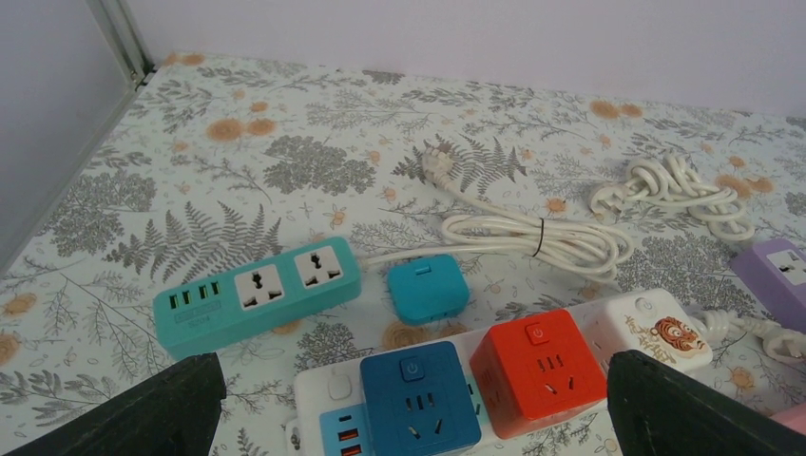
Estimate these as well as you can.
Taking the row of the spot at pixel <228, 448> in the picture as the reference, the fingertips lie above it.
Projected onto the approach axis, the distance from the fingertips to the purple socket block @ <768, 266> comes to 26 cm.
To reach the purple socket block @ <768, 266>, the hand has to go right.
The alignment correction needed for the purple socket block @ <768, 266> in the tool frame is 34 cm right and 12 cm down.
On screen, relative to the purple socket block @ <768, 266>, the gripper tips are lower.
